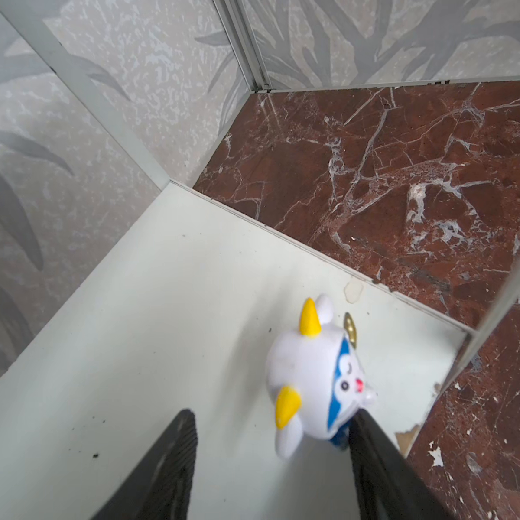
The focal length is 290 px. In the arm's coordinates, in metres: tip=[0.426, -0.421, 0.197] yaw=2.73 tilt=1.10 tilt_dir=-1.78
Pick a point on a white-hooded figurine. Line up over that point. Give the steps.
White-hooded figurine: at (319, 391)
Going straight down, the gripper lands at: (353, 452)
Offset right in the image ≈ 0.022 m (measured parallel to the ground, though from here the point appears left of the landing spot)
Offset up in the image ≈ 0.004 m
Image right, in the arm's axes = (cos(yaw), sin(yaw)) = (cos(2.73), sin(2.73)) = (-0.916, 0.400)
Image up, in the arm's axes = (-sin(yaw), cos(yaw)) = (-0.400, -0.916)
Move = offset right × image right + offset up × image up = 0.022 × (-0.916, 0.400) + 0.004 × (-0.400, -0.916) = (-0.022, 0.005) m
Goal = tip + move = (0.426, -0.421) + (-0.022, 0.005) = (0.404, -0.416) m
Length of the move = √((-0.022)² + 0.005²) = 0.023 m
Already lined up (within 0.02 m)? 0.023 ≥ 0.02, so no
